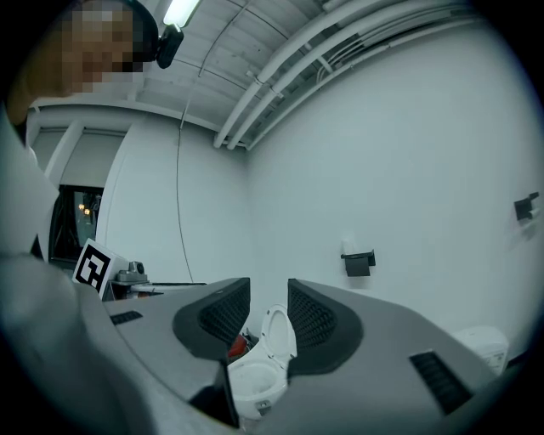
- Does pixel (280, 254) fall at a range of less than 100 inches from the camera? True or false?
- true
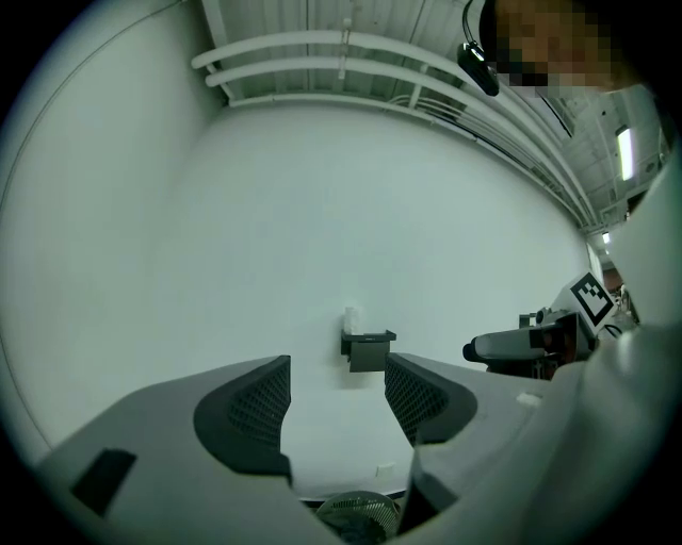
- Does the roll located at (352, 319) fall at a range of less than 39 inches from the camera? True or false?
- true
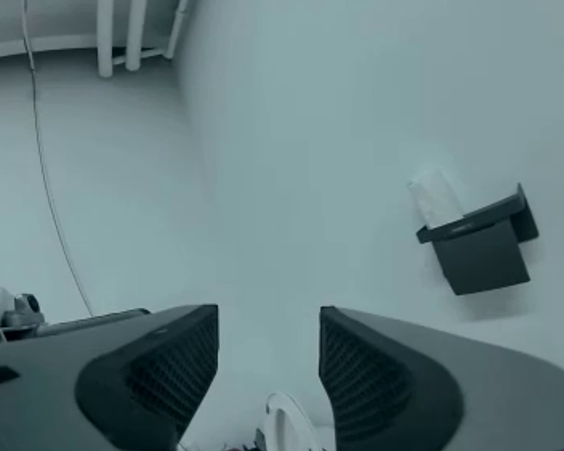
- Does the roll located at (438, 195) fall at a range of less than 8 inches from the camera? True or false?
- false
